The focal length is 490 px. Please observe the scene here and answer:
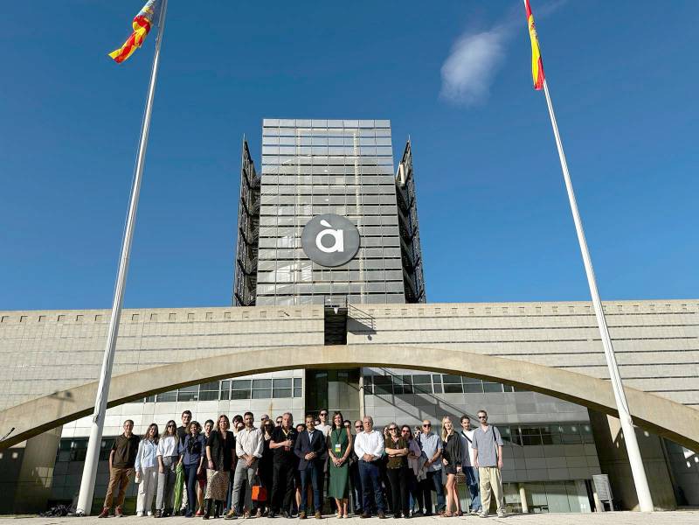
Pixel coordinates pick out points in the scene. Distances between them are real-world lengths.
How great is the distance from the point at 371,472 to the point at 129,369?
31532 millimetres

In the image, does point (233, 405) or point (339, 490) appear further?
point (233, 405)

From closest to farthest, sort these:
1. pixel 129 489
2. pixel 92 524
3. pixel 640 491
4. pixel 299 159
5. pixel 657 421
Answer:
pixel 92 524
pixel 640 491
pixel 657 421
pixel 129 489
pixel 299 159

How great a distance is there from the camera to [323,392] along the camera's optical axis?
3123 cm

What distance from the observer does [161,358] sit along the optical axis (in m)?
35.4

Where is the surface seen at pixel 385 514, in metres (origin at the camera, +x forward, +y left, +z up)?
(8.44, -0.63, -4.37)

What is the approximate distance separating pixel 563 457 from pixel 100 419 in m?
28.5

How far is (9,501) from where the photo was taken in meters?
22.5

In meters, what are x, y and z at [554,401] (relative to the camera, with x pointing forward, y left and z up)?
(31.17, -13.16, -8.89)

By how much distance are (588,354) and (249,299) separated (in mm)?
34926

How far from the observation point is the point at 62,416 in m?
13.8

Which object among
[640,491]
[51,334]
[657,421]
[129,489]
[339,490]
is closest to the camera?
[339,490]

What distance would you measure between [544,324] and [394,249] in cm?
1729

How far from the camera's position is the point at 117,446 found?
8.72m

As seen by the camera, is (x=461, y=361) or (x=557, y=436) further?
(x=557, y=436)

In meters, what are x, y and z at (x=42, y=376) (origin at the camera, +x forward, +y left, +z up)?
(33.94, 21.47, -7.97)

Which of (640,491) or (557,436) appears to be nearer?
(640,491)

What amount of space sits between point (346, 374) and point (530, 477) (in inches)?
505

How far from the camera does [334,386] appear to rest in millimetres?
31391

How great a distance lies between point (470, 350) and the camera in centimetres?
3656

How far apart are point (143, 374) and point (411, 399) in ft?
66.2

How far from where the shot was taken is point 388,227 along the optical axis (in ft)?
168

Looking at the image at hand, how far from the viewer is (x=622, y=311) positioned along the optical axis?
124 feet
